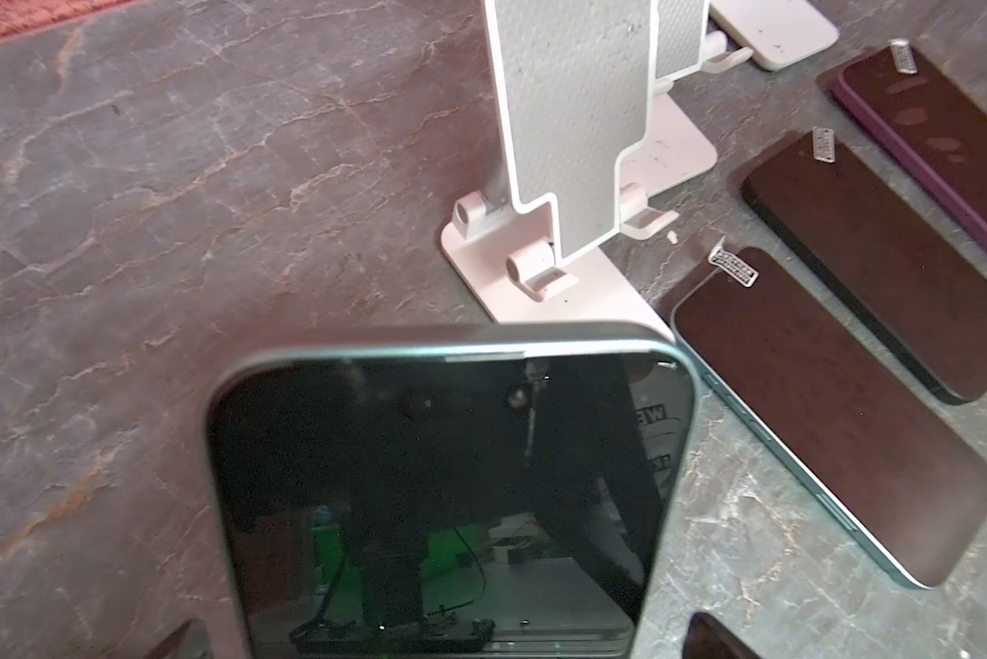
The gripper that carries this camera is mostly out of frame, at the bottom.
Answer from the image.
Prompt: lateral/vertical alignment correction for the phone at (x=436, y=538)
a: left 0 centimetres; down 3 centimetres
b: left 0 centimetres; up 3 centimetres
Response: b

